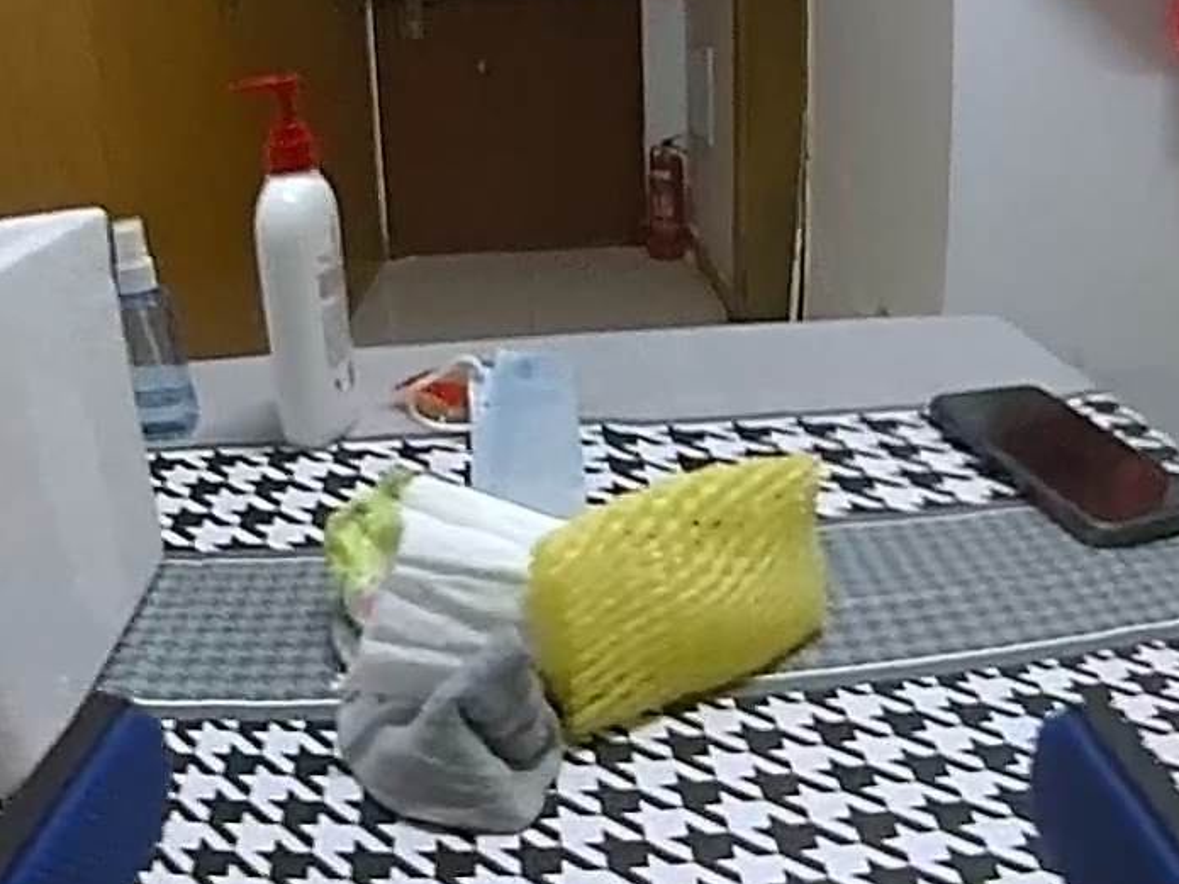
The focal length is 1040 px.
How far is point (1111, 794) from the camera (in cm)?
8.7
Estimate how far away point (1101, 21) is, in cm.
133.9
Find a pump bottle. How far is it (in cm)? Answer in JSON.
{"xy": [304, 306], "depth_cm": 52.3}
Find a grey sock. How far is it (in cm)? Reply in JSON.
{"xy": [453, 730], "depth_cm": 28.2}
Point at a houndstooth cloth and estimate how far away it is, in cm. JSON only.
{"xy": [767, 866], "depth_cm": 26.8}
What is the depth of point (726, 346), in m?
0.68
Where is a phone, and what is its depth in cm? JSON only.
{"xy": [1072, 462], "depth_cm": 47.1}
